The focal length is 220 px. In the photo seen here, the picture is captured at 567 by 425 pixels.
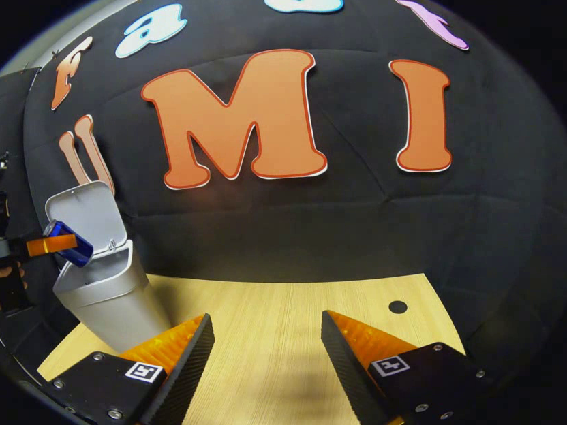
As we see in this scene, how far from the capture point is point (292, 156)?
0.469 meters

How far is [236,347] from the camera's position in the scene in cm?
47.5

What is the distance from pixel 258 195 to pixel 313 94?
0.296 m

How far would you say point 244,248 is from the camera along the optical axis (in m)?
0.622

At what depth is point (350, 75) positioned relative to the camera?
37.3 cm

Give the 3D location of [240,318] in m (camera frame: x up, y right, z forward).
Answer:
(-0.359, -0.122, 0.580)

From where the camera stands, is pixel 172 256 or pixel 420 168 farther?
pixel 172 256

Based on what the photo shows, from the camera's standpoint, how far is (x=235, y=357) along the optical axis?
17.32 inches

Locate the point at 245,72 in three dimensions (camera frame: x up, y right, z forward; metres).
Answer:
(0.338, -0.068, 0.371)

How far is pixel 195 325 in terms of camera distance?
123 mm

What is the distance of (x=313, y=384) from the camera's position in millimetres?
346

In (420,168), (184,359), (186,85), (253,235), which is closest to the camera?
(184,359)

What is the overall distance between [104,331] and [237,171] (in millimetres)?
555

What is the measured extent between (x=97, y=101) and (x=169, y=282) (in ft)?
2.633

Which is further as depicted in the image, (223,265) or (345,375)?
(223,265)

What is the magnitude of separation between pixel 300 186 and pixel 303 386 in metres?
0.532

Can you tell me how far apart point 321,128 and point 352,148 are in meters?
0.086

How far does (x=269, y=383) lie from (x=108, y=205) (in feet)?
2.128

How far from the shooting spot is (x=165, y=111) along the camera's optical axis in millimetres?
414

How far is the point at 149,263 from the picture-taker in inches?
27.86

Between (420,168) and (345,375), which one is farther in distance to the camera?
(420,168)

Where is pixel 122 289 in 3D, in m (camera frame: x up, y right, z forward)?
(-0.173, -0.322, 0.331)

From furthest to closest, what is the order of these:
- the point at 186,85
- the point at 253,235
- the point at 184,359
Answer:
the point at 253,235, the point at 186,85, the point at 184,359
